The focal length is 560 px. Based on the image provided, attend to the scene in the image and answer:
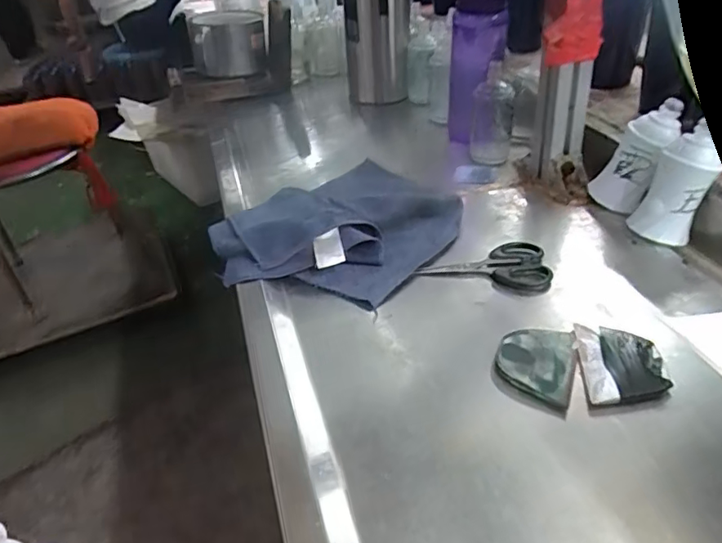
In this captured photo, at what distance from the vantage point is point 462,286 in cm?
54.2

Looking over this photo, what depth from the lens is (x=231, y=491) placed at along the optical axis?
40.20 inches

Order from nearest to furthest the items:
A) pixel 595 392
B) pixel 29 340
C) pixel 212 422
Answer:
pixel 595 392 → pixel 212 422 → pixel 29 340

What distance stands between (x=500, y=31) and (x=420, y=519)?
0.649 meters

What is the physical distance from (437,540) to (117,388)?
1.473m

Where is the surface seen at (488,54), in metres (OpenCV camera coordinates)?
(0.172, -0.294, 0.761)

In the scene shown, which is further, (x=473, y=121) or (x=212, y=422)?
(x=212, y=422)

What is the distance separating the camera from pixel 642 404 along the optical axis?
1.335 feet

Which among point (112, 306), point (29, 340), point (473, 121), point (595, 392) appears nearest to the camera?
point (595, 392)

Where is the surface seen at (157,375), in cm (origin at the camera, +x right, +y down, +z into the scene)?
(-57.7, 29.5, 159.0)

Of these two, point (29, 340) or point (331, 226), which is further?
point (29, 340)

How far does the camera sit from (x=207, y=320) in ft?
5.160

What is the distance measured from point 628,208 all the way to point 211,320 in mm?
1209

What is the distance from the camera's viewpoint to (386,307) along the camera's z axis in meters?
0.528

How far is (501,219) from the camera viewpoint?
651mm

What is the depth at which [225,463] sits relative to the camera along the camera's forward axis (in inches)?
41.61

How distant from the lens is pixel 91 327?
154.3 cm

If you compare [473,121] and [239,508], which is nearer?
[473,121]

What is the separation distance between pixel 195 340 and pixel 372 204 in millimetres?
1113

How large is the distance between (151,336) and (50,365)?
0.281 metres

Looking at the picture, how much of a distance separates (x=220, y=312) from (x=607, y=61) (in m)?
1.134

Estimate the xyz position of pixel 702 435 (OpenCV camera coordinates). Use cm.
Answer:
(23.4, 11.2, 38.5)

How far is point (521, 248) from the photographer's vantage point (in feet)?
1.875
